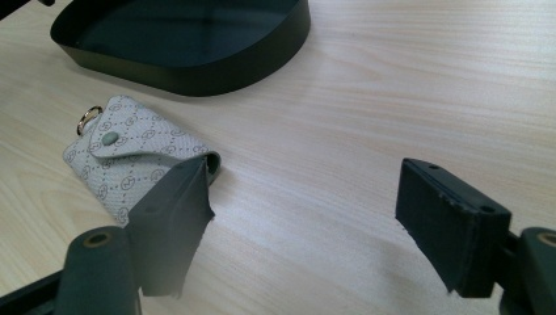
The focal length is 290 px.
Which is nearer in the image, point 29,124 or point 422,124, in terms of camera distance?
point 422,124

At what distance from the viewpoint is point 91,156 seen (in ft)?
0.588

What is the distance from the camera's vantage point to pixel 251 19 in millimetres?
262

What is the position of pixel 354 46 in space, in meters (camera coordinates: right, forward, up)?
(0.058, 0.213, 0.083)

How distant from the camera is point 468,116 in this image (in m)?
0.157

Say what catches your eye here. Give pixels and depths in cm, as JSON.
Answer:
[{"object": "pouch", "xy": [131, 158], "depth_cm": 16.7}]

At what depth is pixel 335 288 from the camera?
0.414 feet

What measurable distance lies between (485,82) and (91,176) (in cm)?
24.4

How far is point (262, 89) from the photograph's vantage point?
0.210 m

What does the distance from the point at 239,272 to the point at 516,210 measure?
130 millimetres

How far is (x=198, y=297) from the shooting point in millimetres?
138

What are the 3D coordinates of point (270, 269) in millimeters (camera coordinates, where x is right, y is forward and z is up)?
(-3, 138, -54)

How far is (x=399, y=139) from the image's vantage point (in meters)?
0.160

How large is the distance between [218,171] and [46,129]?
0.612 feet

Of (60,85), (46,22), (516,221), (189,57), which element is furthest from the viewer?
(46,22)

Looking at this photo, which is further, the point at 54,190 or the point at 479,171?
the point at 54,190

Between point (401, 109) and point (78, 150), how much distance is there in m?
0.210

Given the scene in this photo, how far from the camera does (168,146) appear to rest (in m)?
0.162
